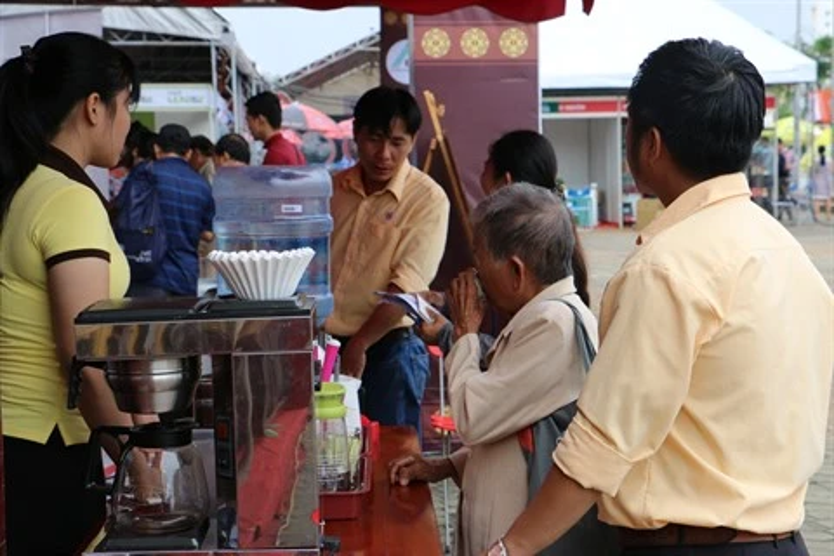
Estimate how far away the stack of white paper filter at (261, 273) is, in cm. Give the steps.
Opposite edges: (209, 260), (314, 256)
Real span ≈ 18.0 cm
Apparent span = √((314 - 209)² + (260 - 256)²) = 105 px
Focal length ≈ 1190 px
Distance from the camera = focal length × real span / apparent span = 1190 × 18.0 / 105 = 204.0 cm
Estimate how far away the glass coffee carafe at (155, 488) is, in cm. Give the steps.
Opposite edges: (154, 422), (154, 535)
Real span ≈ 18.6 cm
Apparent span = 535 - 422 = 113 px
Distance from the camera = focal length × real span / apparent span = 1190 × 18.6 / 113 = 195.9 cm
